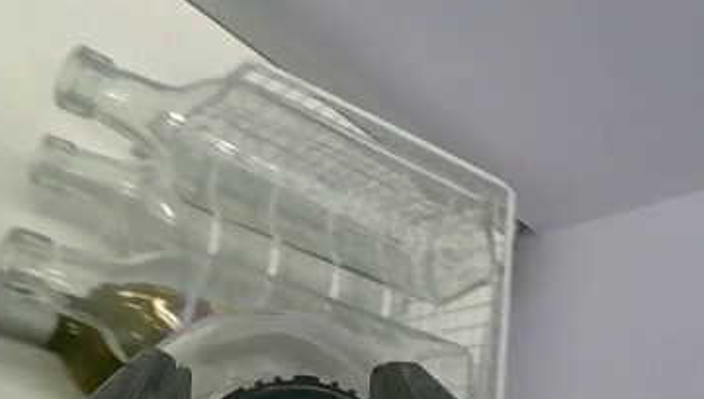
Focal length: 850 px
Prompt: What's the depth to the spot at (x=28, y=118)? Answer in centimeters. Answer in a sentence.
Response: The estimated depth of the spot at (x=28, y=118) from the camera is 50.5 cm.

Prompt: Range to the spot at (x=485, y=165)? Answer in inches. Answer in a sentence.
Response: From where the picture was taken, the spot at (x=485, y=165) is about 29.5 in away.

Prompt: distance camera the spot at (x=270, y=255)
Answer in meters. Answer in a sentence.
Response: The spot at (x=270, y=255) is at a depth of 0.449 m.

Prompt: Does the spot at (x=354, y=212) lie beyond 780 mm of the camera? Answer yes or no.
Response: No

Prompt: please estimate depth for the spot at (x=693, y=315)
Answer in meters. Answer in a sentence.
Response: The estimated depth of the spot at (x=693, y=315) from the camera is 0.642 m.

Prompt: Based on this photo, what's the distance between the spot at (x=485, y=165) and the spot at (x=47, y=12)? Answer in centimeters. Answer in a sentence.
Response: The spot at (x=47, y=12) lies at a distance from the spot at (x=485, y=165) of about 38.8 cm.

